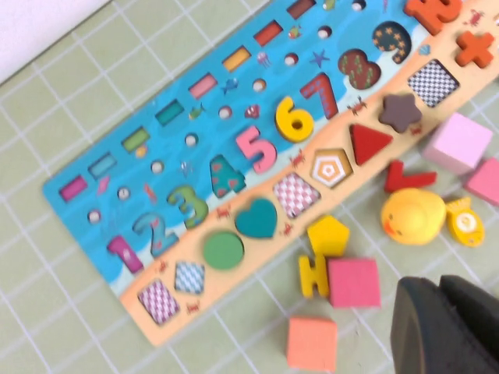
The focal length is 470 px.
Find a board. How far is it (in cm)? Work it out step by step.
Position in the image: (172, 156)
Edge pixels: (223, 42), (346, 197)
Size in the image = sqrt((346 - 223)^2 + (197 - 42)^2) = 198 px
Physical size: about 18.9 cm
Depth = focal length * physical size / size in the image = 470 * 18.9 / 198 = 44.9 cm
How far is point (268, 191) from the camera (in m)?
0.426
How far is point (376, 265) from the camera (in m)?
0.379
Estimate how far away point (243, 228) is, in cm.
41.9
